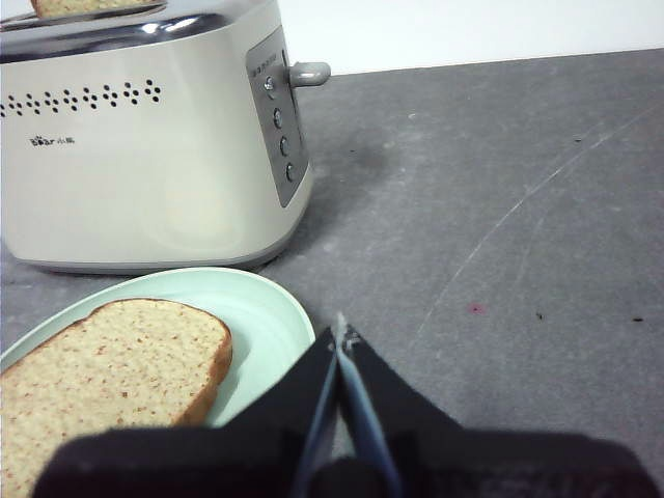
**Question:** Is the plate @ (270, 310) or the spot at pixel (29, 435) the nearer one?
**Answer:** The closer one is the spot at pixel (29, 435).

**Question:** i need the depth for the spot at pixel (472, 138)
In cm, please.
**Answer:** About 49.4 cm.

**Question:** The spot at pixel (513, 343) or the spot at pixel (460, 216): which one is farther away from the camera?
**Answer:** The spot at pixel (460, 216) is farther.

